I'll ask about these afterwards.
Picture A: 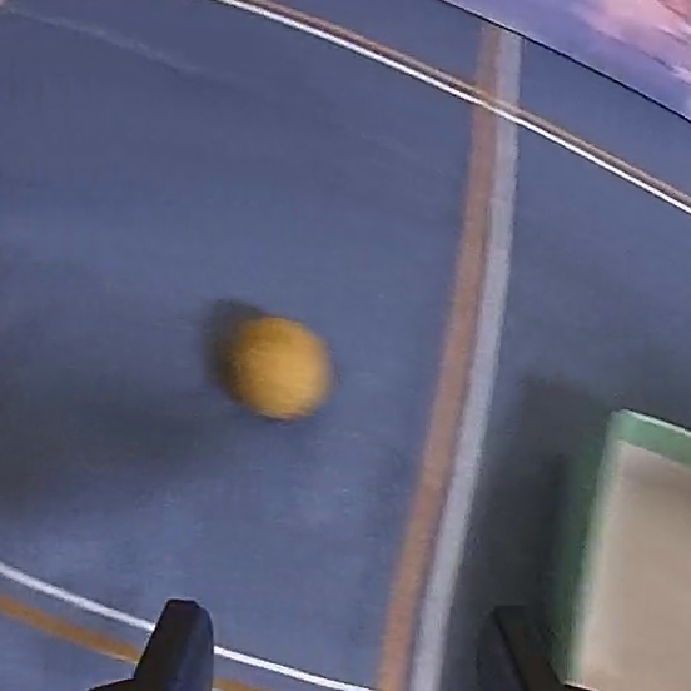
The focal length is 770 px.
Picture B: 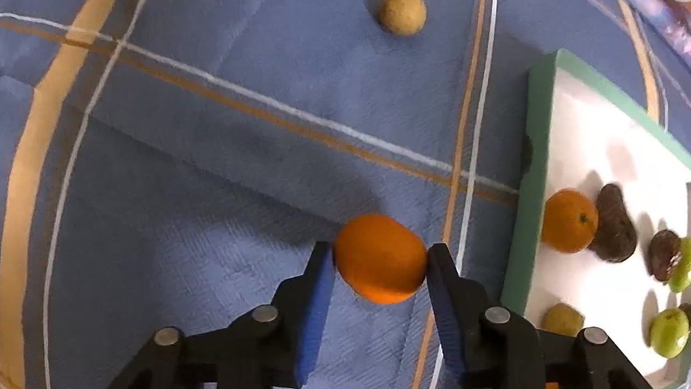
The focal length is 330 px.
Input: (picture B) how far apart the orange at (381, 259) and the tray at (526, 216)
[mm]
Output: 92 millimeters
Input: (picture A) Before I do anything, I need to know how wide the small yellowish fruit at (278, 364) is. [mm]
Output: 28 millimeters
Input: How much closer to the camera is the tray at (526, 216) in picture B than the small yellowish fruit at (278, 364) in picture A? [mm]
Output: 35 millimeters
